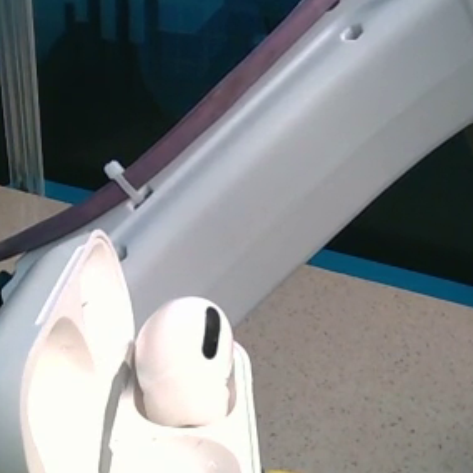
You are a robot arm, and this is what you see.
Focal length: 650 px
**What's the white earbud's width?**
Close to 14 mm.

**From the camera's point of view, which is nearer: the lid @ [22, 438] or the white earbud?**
Should be the lid.

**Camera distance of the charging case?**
65 mm or so.

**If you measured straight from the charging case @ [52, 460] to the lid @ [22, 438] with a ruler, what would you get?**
I'd say 8 mm.

